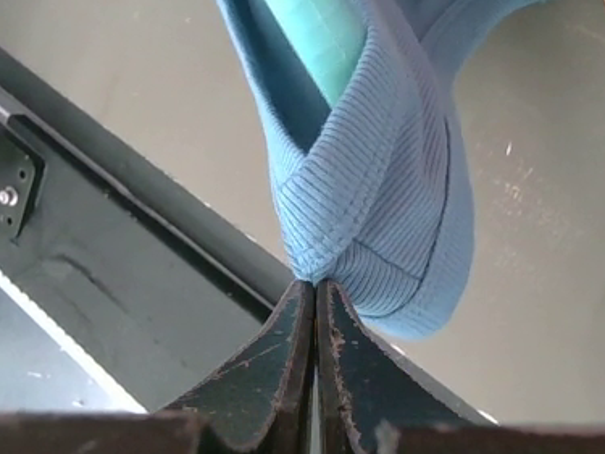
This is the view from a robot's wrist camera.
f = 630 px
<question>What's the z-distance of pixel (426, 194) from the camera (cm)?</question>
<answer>16.1 centimetres or so.</answer>
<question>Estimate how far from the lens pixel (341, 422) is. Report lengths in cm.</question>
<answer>That's 7.2 centimetres.</answer>
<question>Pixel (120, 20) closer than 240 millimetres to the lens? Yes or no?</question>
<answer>no</answer>
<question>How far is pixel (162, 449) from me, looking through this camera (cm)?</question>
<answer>3.4 centimetres, roughly.</answer>
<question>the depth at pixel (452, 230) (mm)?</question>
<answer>Close to 170 millimetres.</answer>
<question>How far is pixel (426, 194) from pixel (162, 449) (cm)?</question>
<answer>roughly 13.5 centimetres</answer>
